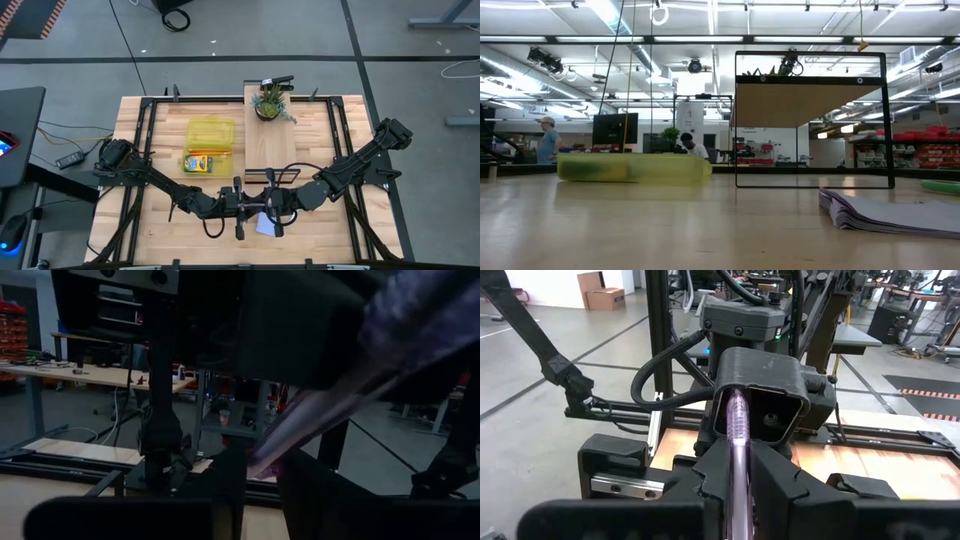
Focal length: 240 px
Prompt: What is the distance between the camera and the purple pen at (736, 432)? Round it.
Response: ~11 centimetres

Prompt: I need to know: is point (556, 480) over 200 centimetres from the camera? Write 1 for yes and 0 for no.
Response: 0

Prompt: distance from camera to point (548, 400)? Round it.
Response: ~224 centimetres

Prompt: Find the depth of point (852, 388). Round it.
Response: ~282 centimetres

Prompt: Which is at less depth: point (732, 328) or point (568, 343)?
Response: point (732, 328)

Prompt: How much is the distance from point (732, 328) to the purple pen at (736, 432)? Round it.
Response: ~10 centimetres

